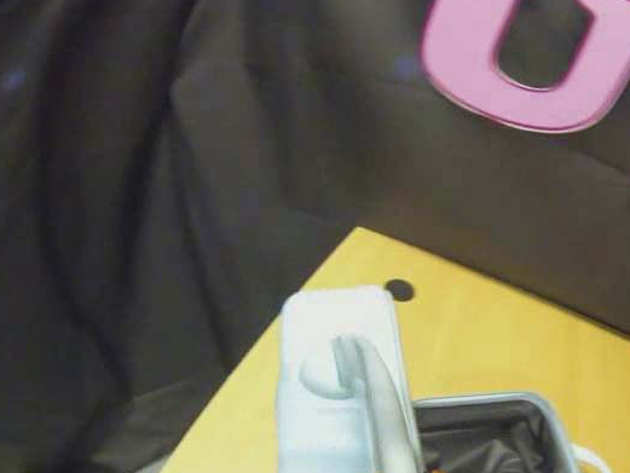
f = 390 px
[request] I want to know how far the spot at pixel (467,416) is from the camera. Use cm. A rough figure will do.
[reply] 38
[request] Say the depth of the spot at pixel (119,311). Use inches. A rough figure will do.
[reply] 31
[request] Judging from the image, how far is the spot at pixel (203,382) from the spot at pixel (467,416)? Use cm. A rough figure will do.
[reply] 86
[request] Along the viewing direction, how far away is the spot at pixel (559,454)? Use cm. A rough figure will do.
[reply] 31
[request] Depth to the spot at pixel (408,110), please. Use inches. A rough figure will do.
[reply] 22
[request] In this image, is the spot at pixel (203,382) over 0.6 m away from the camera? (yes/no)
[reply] Yes.
